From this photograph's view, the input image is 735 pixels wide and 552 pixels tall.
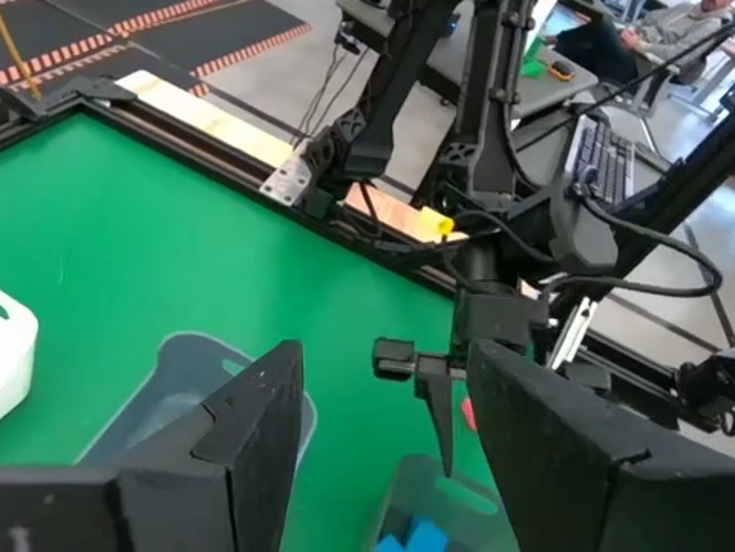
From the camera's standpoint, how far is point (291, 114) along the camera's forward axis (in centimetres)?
260.2

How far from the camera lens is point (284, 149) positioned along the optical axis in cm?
78.7

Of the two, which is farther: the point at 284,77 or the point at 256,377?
the point at 284,77

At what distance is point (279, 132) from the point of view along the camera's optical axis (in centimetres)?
244.1

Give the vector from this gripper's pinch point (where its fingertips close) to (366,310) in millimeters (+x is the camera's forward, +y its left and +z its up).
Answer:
(512, 6, -23)

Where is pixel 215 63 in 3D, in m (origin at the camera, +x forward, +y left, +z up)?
(2.667, 0.839, 1.163)

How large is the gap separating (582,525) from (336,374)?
48.1cm

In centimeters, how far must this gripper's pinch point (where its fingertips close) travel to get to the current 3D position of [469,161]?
36.3

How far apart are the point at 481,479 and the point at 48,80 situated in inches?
93.39

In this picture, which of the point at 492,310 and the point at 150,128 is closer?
the point at 492,310

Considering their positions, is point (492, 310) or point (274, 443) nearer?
point (274, 443)

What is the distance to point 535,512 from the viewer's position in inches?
3.06

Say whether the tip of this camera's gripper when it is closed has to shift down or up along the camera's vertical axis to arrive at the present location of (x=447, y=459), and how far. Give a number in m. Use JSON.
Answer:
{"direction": "down", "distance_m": 0.119}

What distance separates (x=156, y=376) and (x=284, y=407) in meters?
0.367

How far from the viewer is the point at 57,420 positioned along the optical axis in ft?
1.289

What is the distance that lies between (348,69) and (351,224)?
292.8cm

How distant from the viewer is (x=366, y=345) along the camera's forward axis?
0.581 metres

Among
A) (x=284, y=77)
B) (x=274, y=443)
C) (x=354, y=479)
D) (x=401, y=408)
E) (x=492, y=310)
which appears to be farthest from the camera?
(x=284, y=77)

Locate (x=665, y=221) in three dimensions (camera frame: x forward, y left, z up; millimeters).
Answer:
(541, -314, 57)

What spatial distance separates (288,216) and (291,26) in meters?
3.228

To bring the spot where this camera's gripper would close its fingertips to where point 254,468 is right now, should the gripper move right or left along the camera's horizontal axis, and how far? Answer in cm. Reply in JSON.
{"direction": "left", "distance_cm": 1.9}

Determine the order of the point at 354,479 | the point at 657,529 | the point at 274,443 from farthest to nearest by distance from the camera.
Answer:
the point at 354,479, the point at 274,443, the point at 657,529

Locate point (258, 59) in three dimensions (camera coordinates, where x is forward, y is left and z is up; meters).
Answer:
(2.888, 0.650, 1.278)

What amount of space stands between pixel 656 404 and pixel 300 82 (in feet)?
8.761

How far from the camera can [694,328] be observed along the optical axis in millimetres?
2530

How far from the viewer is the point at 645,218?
0.548 meters

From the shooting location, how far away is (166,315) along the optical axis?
503 mm
